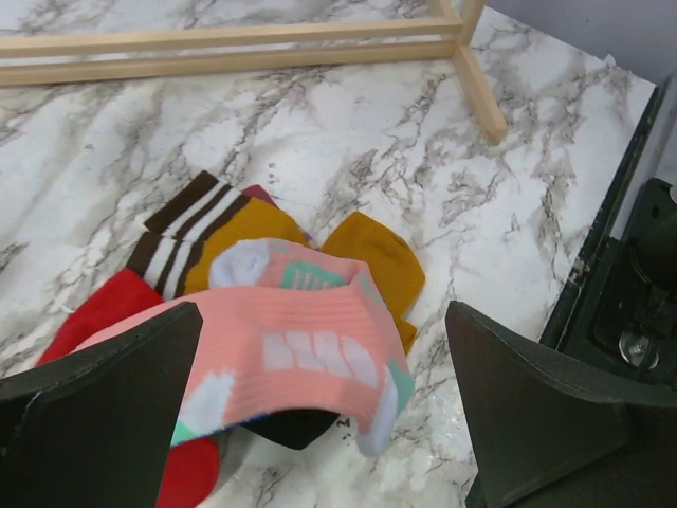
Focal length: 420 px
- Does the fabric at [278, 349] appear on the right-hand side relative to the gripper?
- No
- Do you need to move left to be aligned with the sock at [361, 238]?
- No
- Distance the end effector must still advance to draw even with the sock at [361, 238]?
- Approx. 14.6 cm
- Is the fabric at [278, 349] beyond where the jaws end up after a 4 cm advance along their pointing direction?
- No
